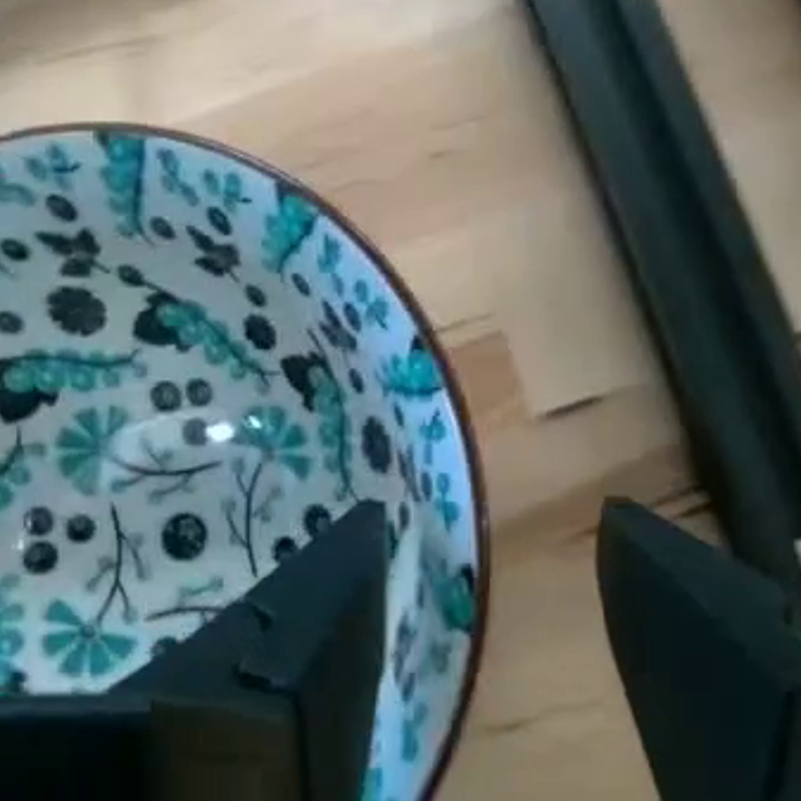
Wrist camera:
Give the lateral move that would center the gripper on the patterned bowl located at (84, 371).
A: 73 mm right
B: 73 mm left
B
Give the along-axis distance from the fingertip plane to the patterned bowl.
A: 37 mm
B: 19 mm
A
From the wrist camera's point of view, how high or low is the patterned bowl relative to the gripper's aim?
11 mm up.
